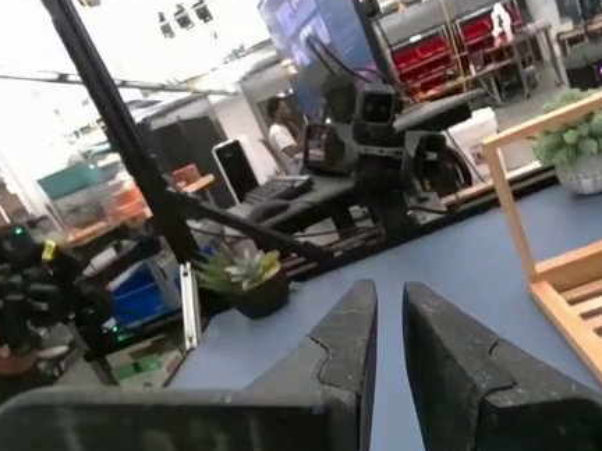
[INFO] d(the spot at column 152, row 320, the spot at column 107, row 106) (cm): 42
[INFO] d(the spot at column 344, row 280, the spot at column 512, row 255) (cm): 28
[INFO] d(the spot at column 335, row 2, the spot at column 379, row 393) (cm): 102
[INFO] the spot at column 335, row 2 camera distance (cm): 112
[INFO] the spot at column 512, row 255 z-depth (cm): 57
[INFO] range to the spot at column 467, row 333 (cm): 7
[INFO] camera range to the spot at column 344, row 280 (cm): 76
